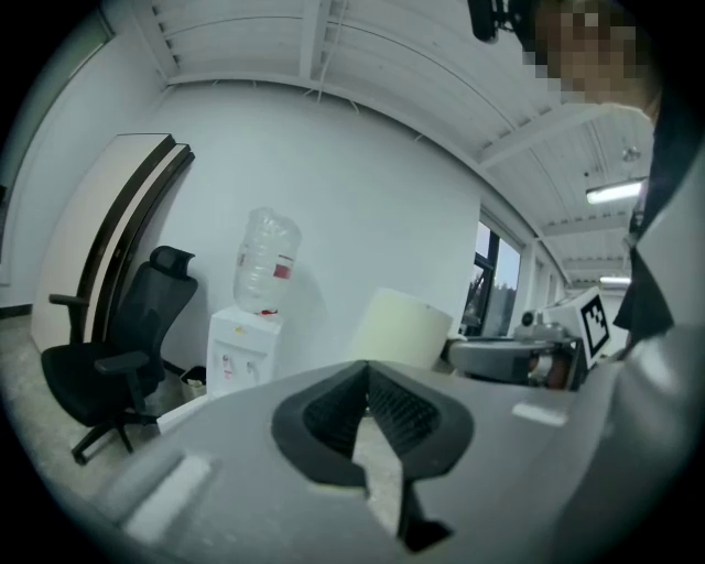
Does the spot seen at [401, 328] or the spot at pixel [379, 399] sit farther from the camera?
spot seen at [401, 328]
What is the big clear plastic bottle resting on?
a white water dispenser
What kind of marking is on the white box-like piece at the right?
a black and white square code marker
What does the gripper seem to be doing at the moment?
It isn't clear what the task is, but no object can be seen held between the gripper's black fingers.
